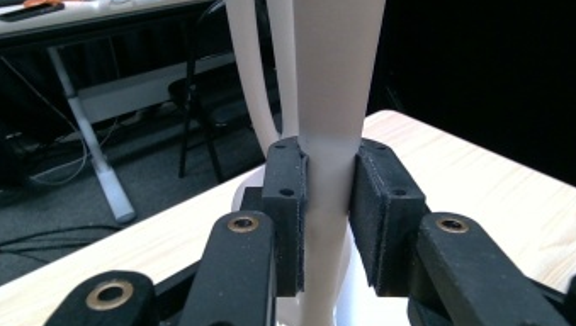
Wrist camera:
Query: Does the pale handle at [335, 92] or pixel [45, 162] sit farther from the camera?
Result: pixel [45, 162]
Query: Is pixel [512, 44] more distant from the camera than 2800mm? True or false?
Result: false
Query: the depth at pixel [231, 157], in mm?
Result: about 1794mm
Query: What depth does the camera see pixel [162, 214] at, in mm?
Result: about 488mm
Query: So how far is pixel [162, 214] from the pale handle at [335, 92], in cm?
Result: about 44.7cm
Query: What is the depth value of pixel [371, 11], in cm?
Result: about 7.5cm
